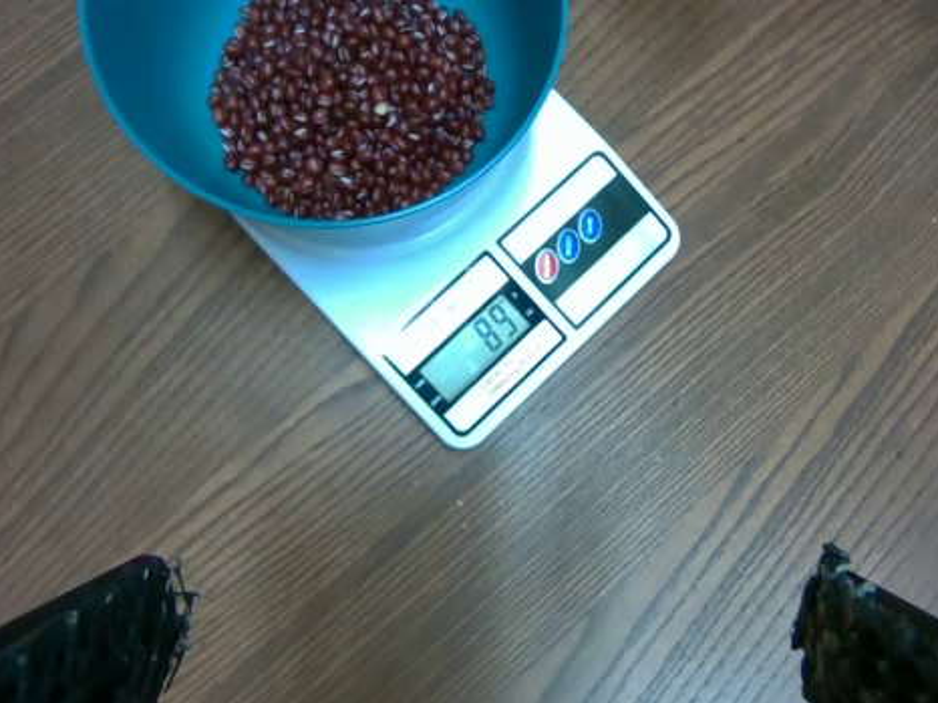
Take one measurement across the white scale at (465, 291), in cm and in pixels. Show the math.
Real size ≈ 15.2 cm
Edge pixels: (350, 339), (585, 119)
Apparent size = √((585 - 350)² + (339 - 119)²) = 322 px
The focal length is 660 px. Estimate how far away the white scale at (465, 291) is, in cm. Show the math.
Distance = focal length · real size / apparent size = 660 · 15.2 / 322 = 31.2 cm
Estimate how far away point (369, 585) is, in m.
0.300
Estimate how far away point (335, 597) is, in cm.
29.9
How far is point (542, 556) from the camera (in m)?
0.307
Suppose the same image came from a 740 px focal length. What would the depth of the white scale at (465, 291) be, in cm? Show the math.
Distance = focal length · real size / apparent size = 740 · 15.2 / 322 = 34.9 cm
